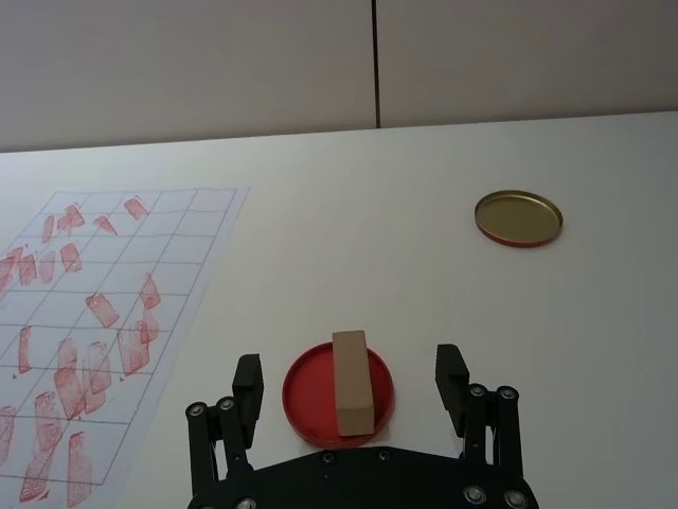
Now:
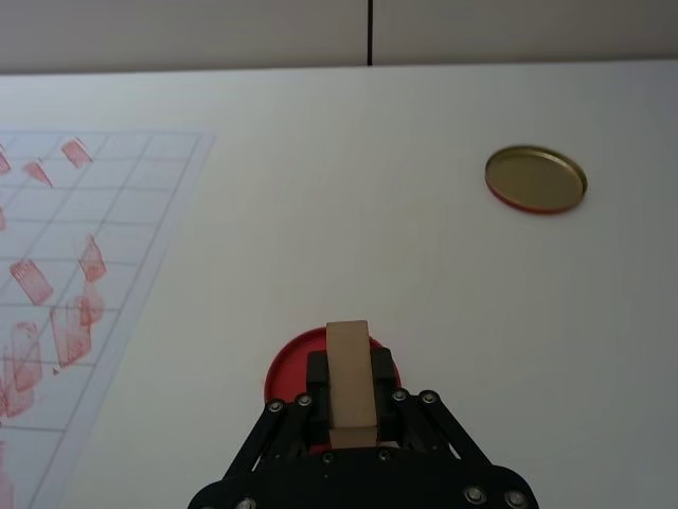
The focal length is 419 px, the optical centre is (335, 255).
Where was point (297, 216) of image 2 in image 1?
[315, 254]
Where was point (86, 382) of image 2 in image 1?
[145, 387]
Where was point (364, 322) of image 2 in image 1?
[362, 332]
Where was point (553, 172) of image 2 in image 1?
[534, 212]
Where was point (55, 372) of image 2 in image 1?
[121, 379]
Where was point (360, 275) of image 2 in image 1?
[367, 300]
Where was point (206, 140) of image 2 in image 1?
[240, 194]
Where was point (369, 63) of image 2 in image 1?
[377, 125]
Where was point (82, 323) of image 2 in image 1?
[141, 342]
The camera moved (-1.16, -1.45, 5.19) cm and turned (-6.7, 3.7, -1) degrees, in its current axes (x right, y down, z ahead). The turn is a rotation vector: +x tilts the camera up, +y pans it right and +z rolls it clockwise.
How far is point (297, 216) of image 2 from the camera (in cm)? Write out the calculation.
In image 1: (315, 254)
Lens distortion: small
Corrected for the turn = (315, 254) rotated by (6.7, -3.7, 1) degrees = (288, 204)
Disparity in y = 204 - 216 = -12 px
Pixels from centre = 204 - 255 = -51 px
Depth = (focal length × move down - pixels from centre × move ahead) / disparity = (419 × (-1.45) - (-51) × 5.19) / (-12) = (-607.55 - (-264.69)) / (-12) = -342.86 / (-12) = 28.6 cm
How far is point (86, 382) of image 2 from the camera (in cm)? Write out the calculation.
In image 1: (145, 387)
Lens distortion: small
Corrected for the turn = (145, 387) rotated by (6.7, -3.7, 1) degrees = (116, 335)
Disparity in y = 335 - 382 = -47 px
Pixels from centre = 335 - 255 = 80 px
Depth = (focal length × move down - pixels from centre × move ahead) / disparity = (419 × (-1.45) - 80 × 5.19) / (-47) = (-607.55 - 415.2) / (-47) = -1022.75 / (-47) = 21.8 cm
